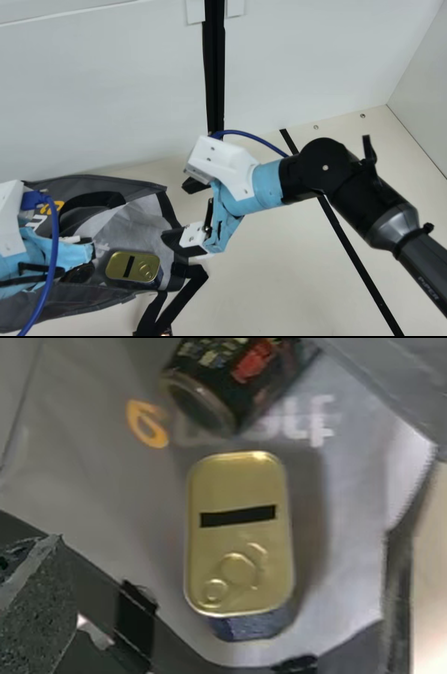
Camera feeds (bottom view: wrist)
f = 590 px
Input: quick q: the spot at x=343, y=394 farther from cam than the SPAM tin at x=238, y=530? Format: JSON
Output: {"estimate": true}
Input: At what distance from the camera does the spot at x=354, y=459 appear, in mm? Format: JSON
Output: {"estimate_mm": 380}
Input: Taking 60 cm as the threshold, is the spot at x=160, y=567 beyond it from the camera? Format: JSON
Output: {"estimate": false}
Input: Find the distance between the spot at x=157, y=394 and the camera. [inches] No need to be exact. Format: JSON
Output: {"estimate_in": 17}
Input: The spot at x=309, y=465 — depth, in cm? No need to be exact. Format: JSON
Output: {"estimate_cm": 39}
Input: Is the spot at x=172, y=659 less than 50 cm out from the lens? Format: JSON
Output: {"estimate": true}
